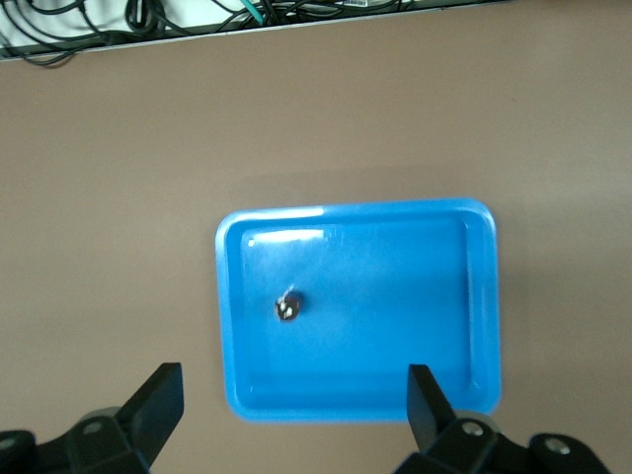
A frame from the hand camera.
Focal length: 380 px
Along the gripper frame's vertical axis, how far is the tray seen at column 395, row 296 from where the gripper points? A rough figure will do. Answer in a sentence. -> Move the gripper 4 centimetres down.
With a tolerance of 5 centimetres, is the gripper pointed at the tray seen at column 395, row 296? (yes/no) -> No
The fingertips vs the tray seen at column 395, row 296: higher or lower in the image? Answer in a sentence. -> The fingertips are lower in the image.
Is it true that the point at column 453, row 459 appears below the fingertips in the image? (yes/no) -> Yes.
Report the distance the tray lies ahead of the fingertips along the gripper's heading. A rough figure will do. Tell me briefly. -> 32 centimetres in the pointing direction.
